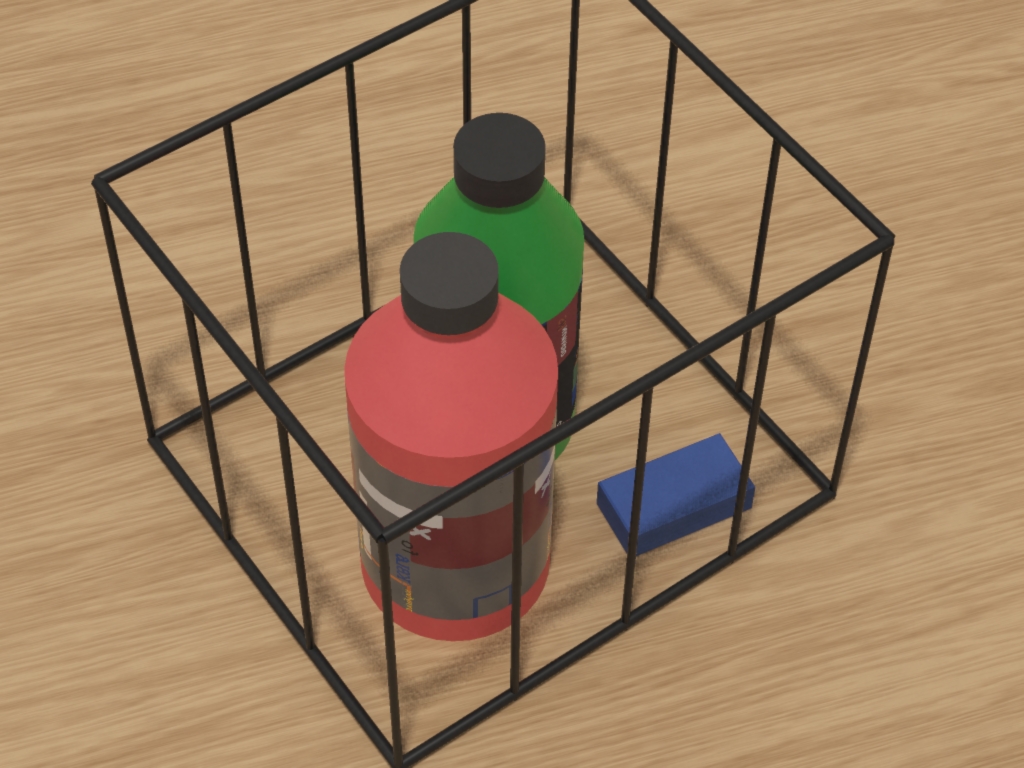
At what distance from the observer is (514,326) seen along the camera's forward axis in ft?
2.279

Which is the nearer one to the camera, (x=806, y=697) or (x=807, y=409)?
(x=806, y=697)

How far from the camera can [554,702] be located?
0.771 meters

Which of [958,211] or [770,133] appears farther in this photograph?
[958,211]

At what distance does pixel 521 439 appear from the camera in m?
0.699

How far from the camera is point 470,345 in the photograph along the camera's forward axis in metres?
0.680

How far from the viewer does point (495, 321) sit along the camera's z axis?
685 mm

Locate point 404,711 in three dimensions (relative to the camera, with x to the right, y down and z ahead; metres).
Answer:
(-0.037, 0.113, 0.769)

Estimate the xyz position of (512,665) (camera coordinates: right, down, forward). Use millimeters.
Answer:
(0, 95, 752)

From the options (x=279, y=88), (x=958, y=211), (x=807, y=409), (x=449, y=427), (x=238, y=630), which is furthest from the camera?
(x=958, y=211)

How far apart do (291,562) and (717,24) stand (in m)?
0.323

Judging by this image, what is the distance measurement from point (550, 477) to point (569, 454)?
0.290 ft

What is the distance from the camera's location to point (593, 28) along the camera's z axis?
965 millimetres

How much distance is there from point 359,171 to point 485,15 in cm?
20.0

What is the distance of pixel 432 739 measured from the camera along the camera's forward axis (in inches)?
29.79

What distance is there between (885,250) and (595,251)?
0.208m

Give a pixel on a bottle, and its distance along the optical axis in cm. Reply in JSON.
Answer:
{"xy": [443, 425], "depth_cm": 68.8}

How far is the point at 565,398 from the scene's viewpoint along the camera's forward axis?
0.805 meters
